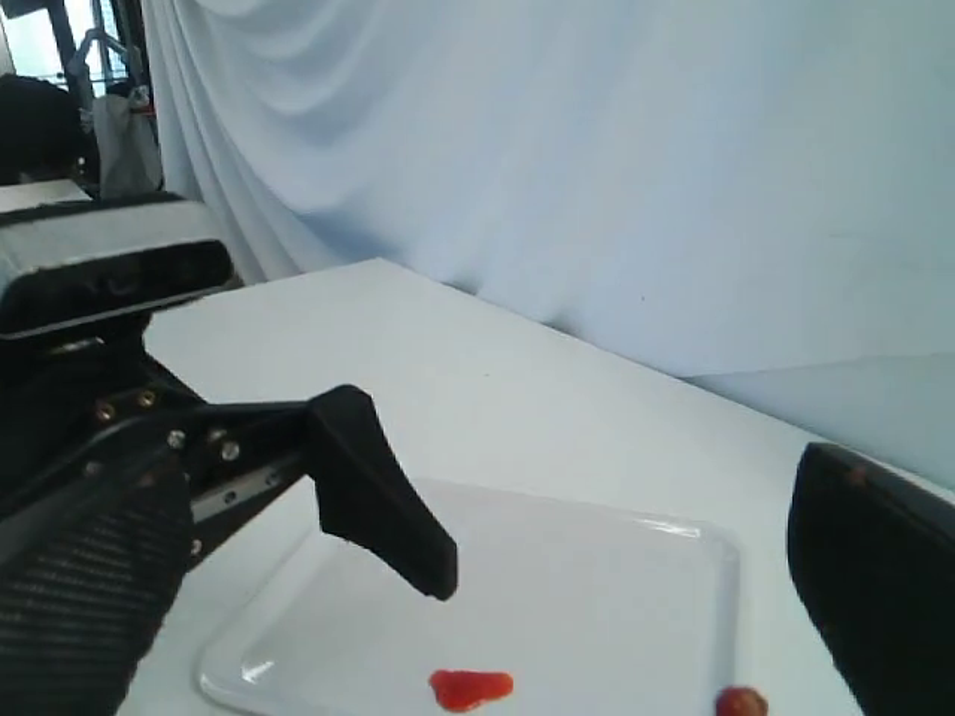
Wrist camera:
<question>Gripper-to-tiny red fleck at pixel (463, 692) alignment offset, please. Roughly is fine.</question>
<answer>6mm left, then 216mm down</answer>
<question>Say the depth of the tiny red fleck at pixel (463, 692). Roughly is fine.</question>
<answer>358mm</answer>
